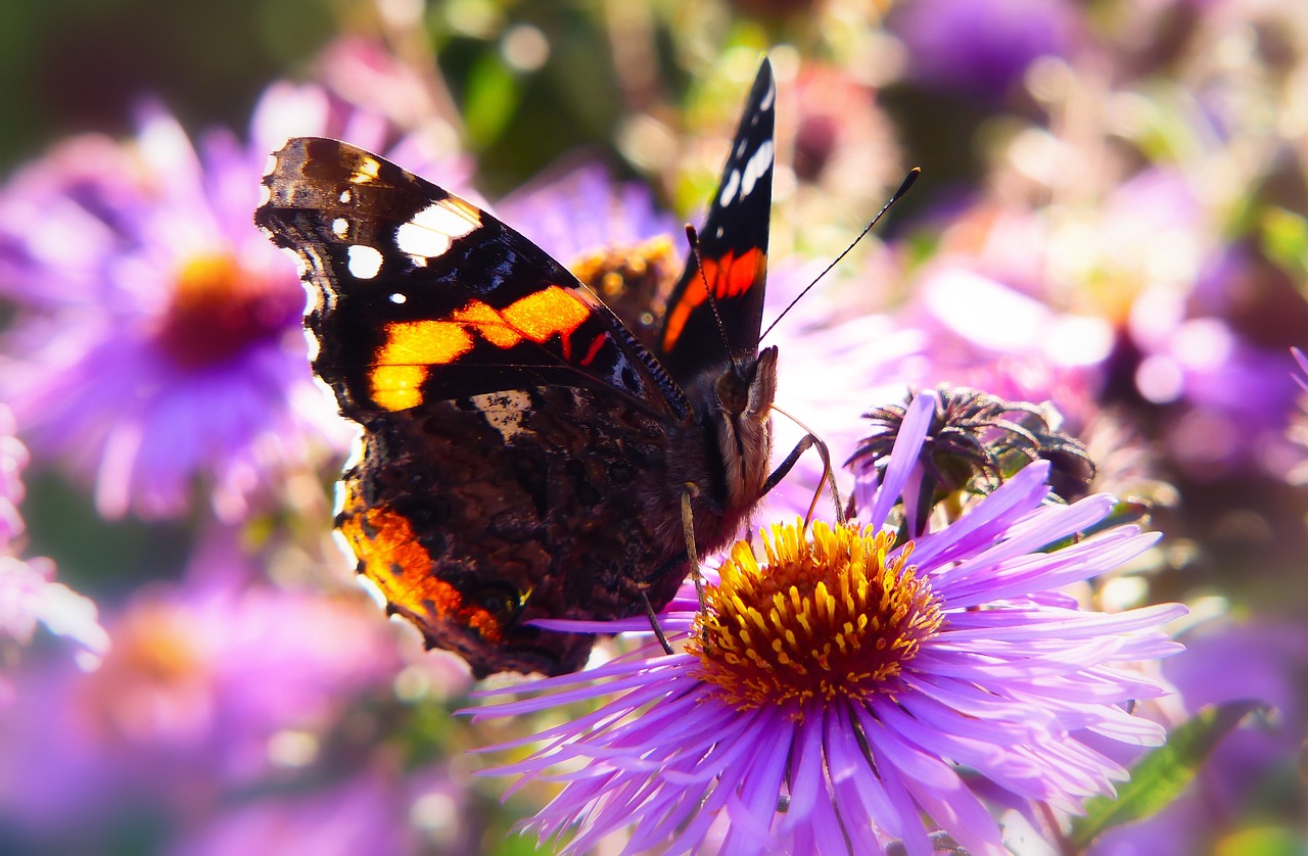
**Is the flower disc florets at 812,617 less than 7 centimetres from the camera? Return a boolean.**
False

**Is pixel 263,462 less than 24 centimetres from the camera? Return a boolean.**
True

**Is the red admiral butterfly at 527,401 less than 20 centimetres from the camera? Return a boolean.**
True

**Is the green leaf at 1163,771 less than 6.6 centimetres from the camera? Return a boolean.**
False

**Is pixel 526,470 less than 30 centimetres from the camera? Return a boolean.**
True

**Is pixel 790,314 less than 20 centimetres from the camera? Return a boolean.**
True

